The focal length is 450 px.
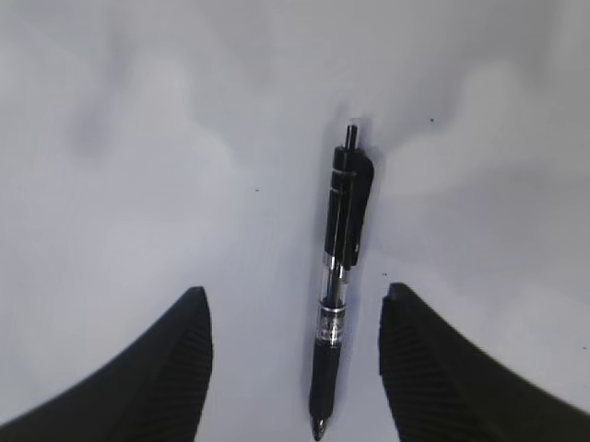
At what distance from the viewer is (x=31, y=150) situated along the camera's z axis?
186mm

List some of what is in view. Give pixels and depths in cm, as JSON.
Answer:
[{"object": "pen", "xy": [338, 277], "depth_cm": 18.7}]

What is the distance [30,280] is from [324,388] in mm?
140

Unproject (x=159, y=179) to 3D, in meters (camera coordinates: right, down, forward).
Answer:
(-0.056, -0.010, 0.187)

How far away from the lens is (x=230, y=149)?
0.181 meters

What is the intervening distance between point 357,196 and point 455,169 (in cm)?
4.1

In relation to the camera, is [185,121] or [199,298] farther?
[185,121]

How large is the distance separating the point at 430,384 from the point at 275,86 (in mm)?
123

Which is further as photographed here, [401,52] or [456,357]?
[401,52]

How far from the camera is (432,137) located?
17.6 cm

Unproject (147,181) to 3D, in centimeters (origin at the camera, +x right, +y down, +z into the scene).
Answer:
(-6.2, -0.9, 18.8)

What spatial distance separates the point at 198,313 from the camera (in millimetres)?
102

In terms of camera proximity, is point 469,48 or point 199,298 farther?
point 469,48

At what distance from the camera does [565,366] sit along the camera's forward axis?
0.670 ft

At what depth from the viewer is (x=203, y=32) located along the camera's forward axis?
0.169 meters

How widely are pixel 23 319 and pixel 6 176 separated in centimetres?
6.9

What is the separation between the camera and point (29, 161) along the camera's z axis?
18.8cm

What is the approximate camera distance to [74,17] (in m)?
0.170
